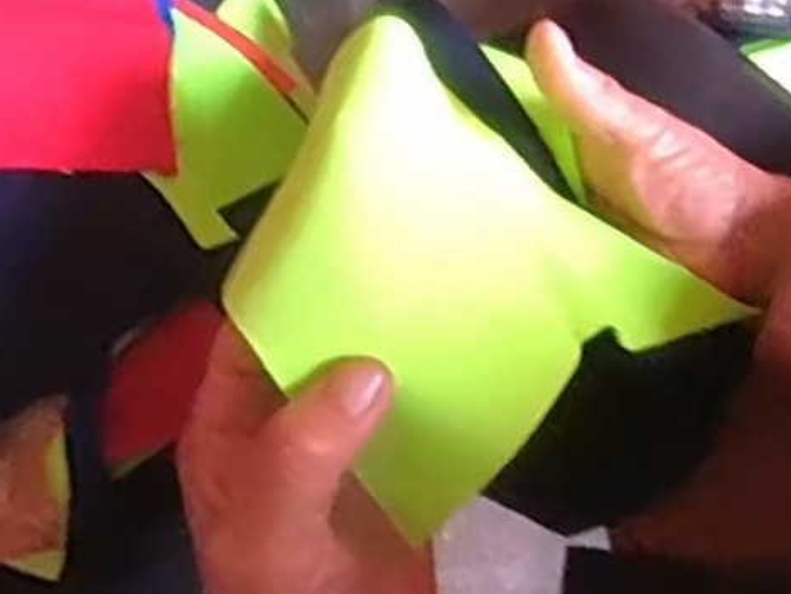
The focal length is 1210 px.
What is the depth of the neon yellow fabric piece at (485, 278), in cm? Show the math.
Opposite edges: (372, 16), (734, 320)
Actual span: about 14.5 cm
Span in pixels = sqrt((734 - 372)^2 + (320 - 16)^2) = 473 px
Depth = focal length * actual span / span in pixels = 1210 * 14.5 / 473 = 37.1 cm
